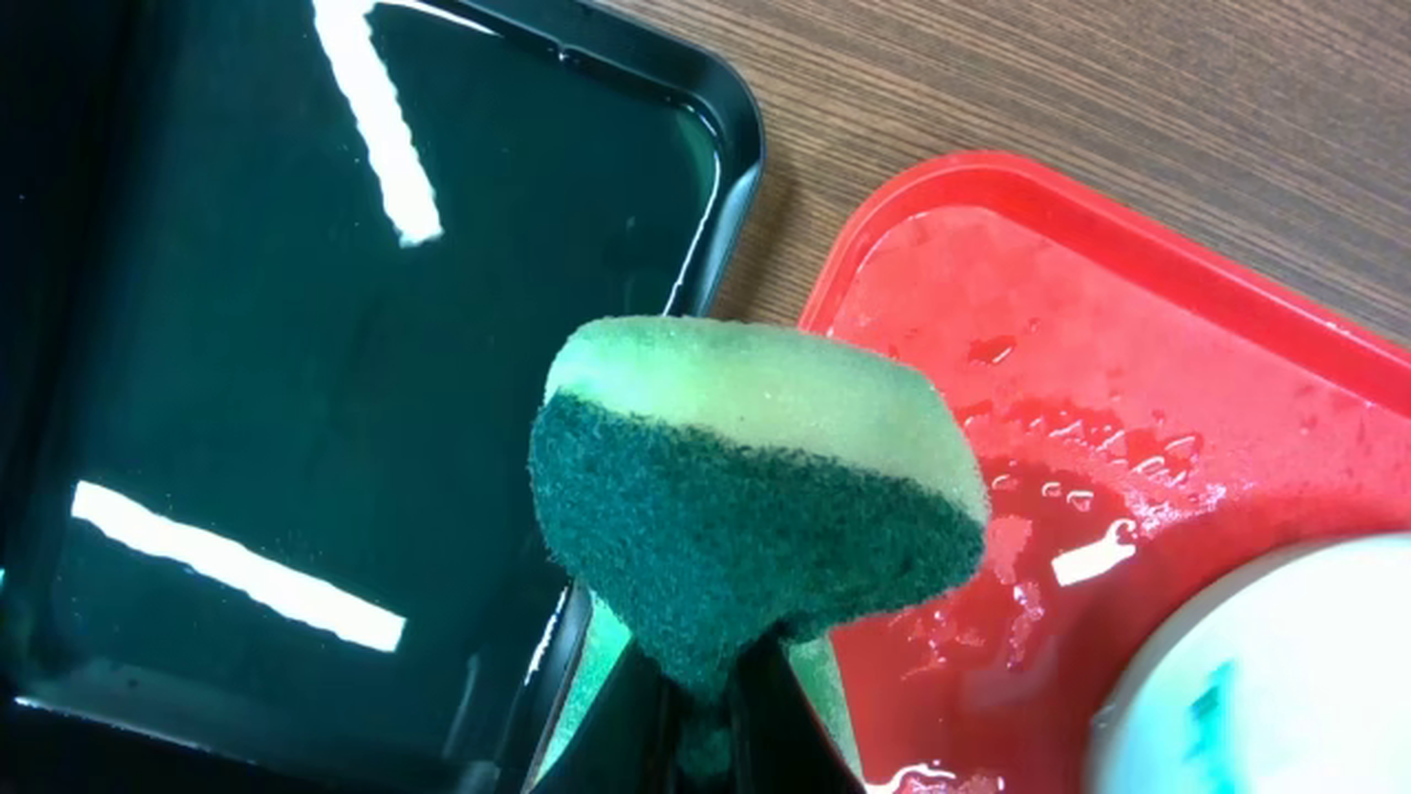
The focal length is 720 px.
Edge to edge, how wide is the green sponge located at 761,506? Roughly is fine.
2in.
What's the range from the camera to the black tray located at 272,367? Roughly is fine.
9in.
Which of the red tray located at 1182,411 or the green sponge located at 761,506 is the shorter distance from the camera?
The green sponge.
